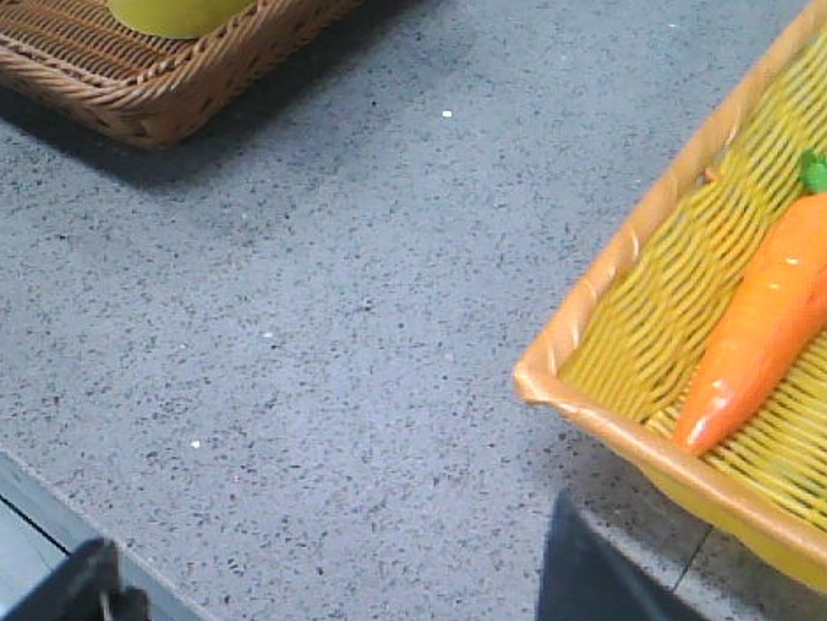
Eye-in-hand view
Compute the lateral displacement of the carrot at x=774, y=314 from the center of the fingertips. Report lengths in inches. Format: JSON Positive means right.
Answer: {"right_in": 6.6}
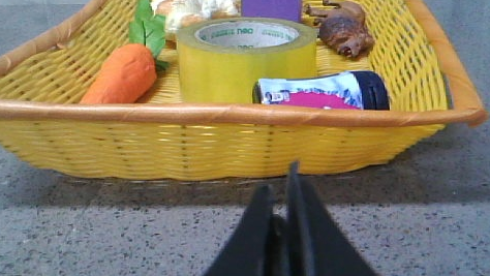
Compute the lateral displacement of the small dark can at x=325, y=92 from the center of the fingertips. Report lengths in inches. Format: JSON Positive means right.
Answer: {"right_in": 1.0}
